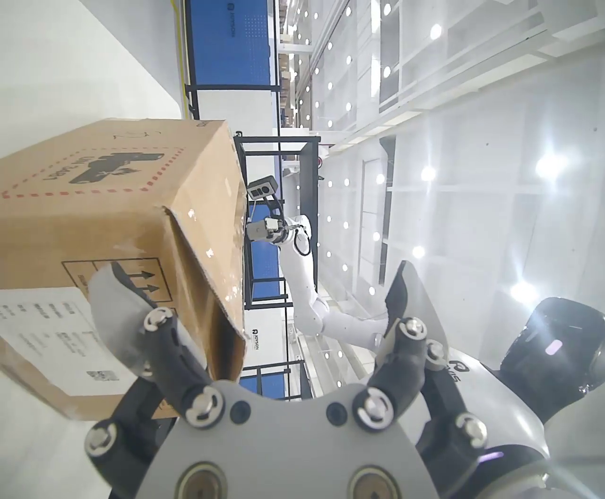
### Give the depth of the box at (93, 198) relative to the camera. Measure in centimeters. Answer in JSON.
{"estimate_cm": 10.8}

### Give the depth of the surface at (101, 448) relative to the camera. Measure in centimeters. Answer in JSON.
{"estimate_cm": 5.9}

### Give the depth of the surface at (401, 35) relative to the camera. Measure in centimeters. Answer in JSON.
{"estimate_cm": 372.6}

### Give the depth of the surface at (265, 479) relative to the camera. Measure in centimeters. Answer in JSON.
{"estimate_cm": 4.6}

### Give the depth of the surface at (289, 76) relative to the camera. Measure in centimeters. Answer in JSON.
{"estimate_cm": 514.9}

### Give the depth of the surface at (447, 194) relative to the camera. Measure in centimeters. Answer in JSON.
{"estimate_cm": 411.4}

